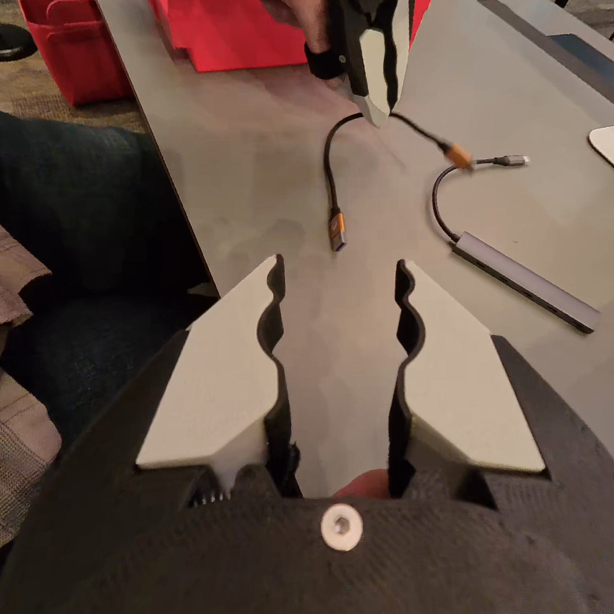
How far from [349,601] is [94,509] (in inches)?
1.68

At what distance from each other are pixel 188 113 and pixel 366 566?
368 millimetres

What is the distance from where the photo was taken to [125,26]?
1.257 ft

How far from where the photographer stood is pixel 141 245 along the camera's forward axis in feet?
1.082

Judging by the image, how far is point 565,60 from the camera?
1.516 ft

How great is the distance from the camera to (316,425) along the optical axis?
20.0 cm

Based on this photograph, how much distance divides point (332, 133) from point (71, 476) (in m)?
0.331

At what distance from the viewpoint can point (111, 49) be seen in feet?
4.011

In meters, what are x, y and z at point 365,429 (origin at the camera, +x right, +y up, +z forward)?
(0.037, -0.072, 0.200)

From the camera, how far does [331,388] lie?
8.28 inches

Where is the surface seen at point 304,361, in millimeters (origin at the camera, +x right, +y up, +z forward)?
(1, -34, 218)

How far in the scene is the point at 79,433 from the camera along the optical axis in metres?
0.222

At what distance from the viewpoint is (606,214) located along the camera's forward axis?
0.306 meters

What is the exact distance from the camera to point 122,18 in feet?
1.278

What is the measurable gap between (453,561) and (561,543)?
1.9 centimetres

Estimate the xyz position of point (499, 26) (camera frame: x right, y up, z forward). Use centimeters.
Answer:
(31.0, 44.7, 49.3)

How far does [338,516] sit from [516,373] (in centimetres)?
5.3
